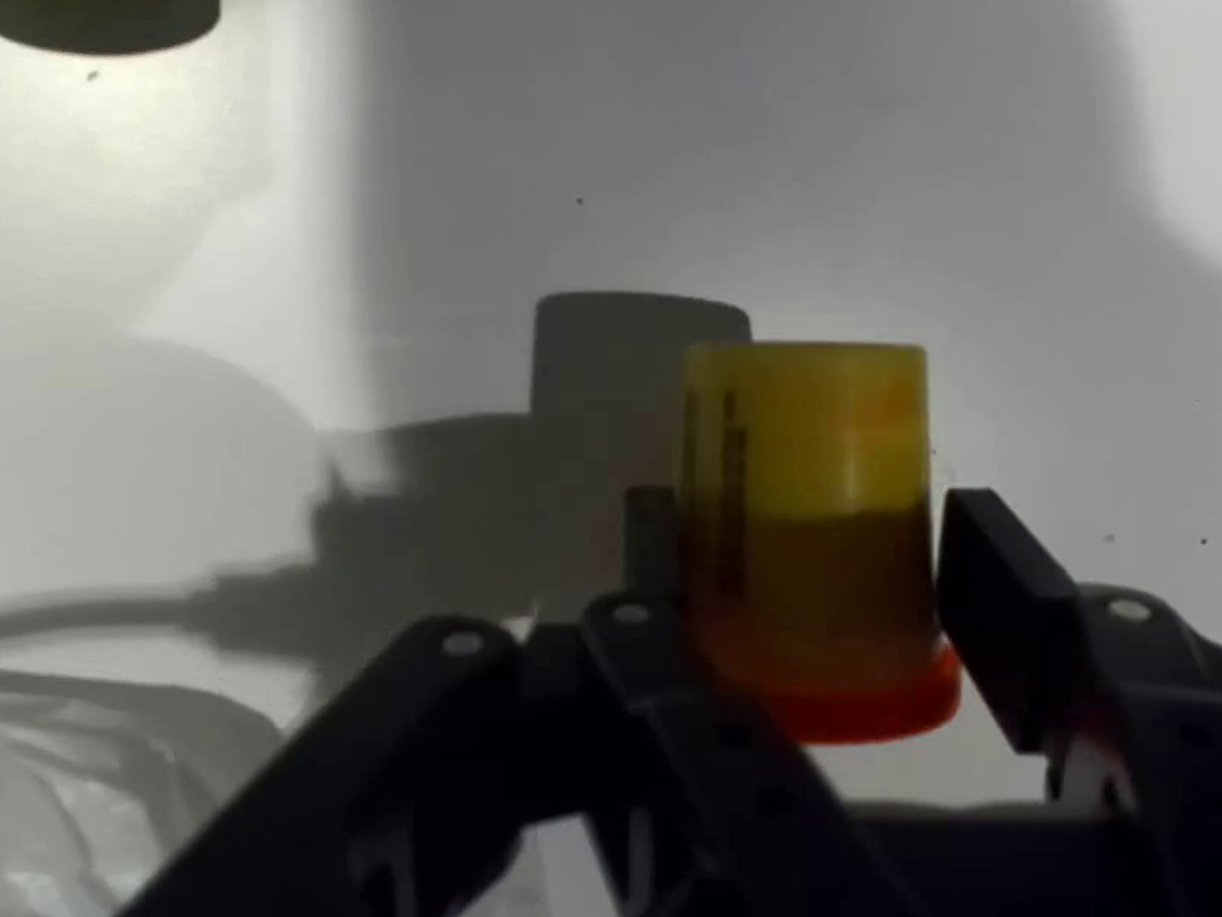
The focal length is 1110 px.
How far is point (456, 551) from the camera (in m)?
0.206
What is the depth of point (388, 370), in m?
0.200
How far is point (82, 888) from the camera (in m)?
0.180
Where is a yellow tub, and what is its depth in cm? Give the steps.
Pixel: (806, 444)
Opposite edges: (790, 342), (832, 741)
Apparent size = sqrt((832 - 790)^2 + (741 - 342)^2) = 401 px
Real size ≈ 5.7 cm
Distance = focal length * real size / apparent size = 1110 * 5.7 / 401 = 15.8 cm
